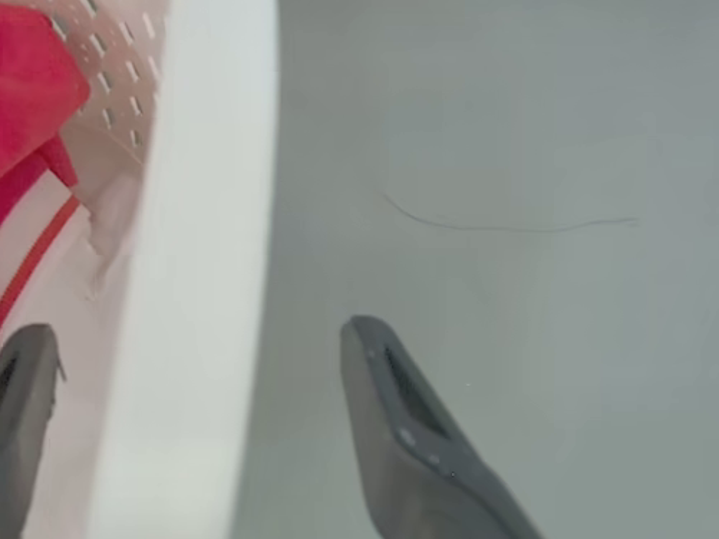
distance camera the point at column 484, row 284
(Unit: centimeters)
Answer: 21.7 centimeters from the camera.
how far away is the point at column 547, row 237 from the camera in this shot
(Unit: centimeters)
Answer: 22.1 centimeters, roughly.
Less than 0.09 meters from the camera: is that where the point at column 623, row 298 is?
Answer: No
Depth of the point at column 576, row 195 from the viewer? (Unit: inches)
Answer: Its depth is about 8.8 inches.
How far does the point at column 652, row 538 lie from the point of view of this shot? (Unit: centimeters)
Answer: Close to 21.2 centimeters.
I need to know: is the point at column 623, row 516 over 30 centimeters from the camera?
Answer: No
